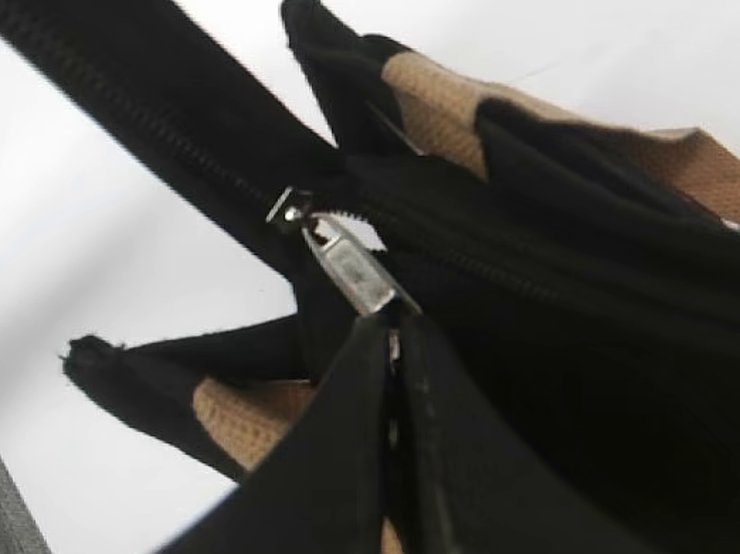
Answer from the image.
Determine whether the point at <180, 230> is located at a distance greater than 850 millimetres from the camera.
no
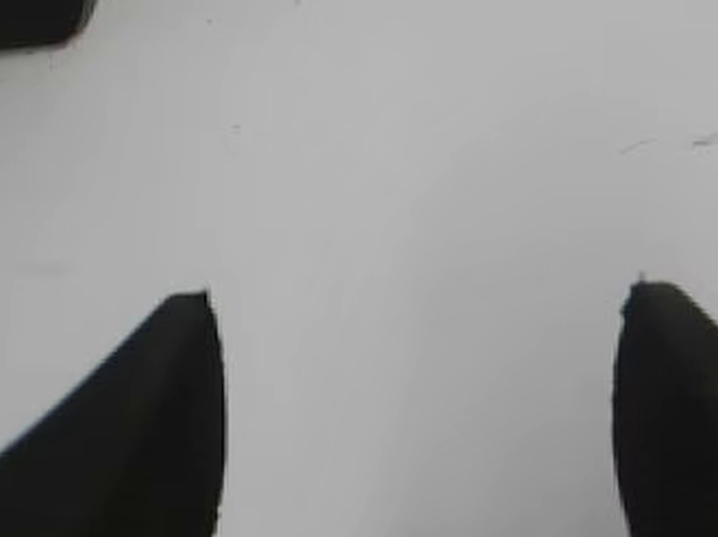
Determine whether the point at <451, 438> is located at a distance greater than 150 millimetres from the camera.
yes
